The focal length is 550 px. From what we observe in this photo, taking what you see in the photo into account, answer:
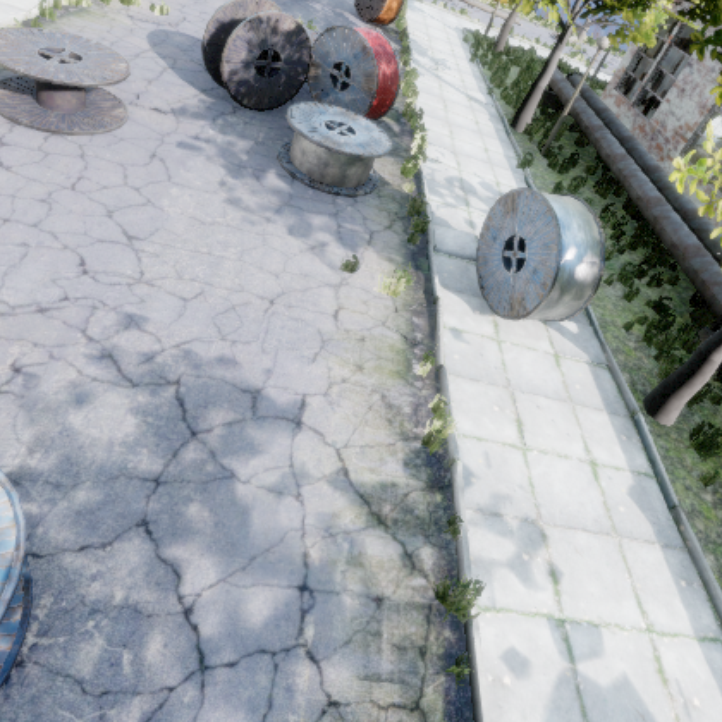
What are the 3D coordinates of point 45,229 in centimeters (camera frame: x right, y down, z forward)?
(-407, -175, 726)

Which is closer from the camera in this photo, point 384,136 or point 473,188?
point 384,136

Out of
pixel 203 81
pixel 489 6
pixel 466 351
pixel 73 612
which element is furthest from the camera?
pixel 489 6

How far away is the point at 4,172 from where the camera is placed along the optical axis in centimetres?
777

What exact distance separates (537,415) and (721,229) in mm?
3257

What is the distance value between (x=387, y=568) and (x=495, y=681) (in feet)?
4.26

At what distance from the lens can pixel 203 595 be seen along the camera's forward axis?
4951 millimetres

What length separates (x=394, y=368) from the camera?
741 cm

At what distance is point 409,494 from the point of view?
20.2 feet

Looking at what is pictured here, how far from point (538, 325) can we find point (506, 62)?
17055 mm

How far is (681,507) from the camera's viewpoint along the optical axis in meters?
7.22

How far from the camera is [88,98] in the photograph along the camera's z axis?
9727 mm

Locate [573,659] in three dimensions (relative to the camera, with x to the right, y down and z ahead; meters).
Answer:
(2.02, 2.75, 5.48)

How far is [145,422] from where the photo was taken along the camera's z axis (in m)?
5.84

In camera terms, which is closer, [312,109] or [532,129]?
[312,109]

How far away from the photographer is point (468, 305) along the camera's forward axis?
8914mm

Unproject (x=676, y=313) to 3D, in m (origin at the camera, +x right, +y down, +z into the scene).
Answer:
(6.54, -1.00, 10.91)

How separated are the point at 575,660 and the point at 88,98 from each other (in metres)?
11.1

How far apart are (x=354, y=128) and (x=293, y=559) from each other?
8130 millimetres

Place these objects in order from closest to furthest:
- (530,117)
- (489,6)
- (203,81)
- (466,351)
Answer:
(466,351) → (203,81) → (530,117) → (489,6)

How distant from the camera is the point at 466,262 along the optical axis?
9837 mm

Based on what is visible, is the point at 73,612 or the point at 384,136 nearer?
the point at 73,612

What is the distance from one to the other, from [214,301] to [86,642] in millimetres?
3945
